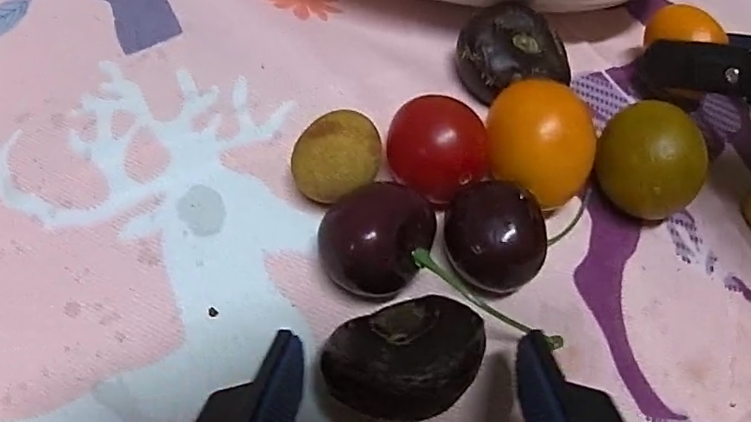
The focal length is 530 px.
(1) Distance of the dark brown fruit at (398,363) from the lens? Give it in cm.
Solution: Approx. 10.4cm.
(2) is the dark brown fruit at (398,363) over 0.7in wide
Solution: Yes.
